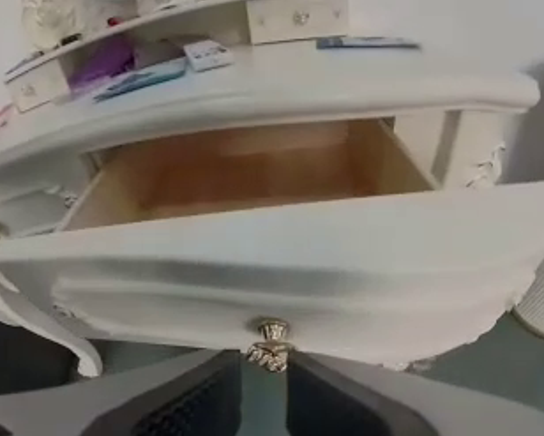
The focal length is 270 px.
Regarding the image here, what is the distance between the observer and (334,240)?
9.6cm

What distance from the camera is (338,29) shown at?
0.39 meters

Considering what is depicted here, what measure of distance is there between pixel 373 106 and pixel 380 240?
0.449 ft

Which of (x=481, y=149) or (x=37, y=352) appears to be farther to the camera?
(x=37, y=352)

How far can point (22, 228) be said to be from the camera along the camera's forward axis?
11.63 inches

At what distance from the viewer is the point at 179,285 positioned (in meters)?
0.10

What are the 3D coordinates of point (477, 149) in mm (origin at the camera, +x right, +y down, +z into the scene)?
(223, -75, 247)

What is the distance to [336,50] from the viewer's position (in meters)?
0.29

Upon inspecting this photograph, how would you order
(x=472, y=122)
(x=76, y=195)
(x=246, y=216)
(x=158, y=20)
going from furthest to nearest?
(x=158, y=20) → (x=76, y=195) → (x=472, y=122) → (x=246, y=216)

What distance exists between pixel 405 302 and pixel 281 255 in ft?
0.17

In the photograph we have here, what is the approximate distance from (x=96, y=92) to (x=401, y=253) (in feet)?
1.37

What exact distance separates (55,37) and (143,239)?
2.233 feet

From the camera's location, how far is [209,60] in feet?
0.89

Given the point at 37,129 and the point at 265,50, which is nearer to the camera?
the point at 37,129

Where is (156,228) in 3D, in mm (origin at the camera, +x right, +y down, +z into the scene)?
(-44, 4, 97)

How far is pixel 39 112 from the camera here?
0.35m

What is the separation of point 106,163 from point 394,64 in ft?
1.04

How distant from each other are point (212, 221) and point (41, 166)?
278 millimetres

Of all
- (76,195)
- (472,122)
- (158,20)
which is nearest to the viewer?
(472,122)

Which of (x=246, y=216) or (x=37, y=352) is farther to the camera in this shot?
(x=37, y=352)

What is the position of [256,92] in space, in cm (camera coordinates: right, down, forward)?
(-1.1, -9.5, 19.1)

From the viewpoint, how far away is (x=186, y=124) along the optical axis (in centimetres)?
20.5

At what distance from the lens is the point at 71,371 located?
0.68 metres
